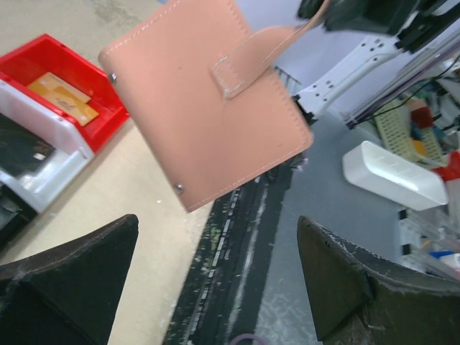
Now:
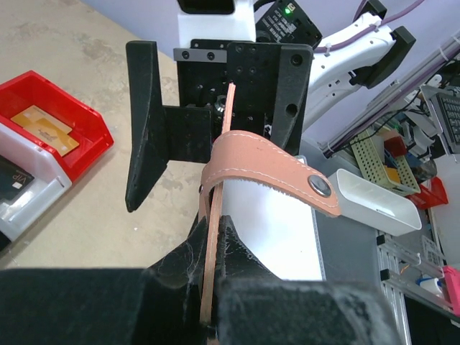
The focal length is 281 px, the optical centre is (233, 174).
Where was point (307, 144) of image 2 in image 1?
[330, 114]
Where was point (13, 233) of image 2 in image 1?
[39, 205]
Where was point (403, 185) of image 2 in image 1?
[428, 159]
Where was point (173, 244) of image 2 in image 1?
[196, 218]
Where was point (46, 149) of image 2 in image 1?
[66, 118]
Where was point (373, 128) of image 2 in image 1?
[400, 98]
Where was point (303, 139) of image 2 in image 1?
[327, 110]
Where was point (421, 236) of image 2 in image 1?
[436, 210]
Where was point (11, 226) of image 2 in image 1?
[37, 198]
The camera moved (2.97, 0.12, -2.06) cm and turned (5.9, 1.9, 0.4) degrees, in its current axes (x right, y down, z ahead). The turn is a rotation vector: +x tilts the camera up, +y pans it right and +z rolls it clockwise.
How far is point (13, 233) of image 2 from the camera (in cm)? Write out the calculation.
In image 1: (39, 205)
Lens distortion: small
Without the rotation = (39, 205) rotated by (-5.9, -1.9, -0.4) degrees = (22, 237)
Disparity in x = 22 - 13 = 9 px, too small to triangulate
Depth by eye ≈ 39.3 cm
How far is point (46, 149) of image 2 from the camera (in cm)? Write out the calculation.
In image 1: (66, 118)
Lens distortion: small
Without the rotation = (66, 118) rotated by (-5.9, -1.9, -0.4) degrees = (55, 148)
Disparity in x = 55 - 46 = 9 px, too small to triangulate
Depth by eye ≈ 43.3 cm
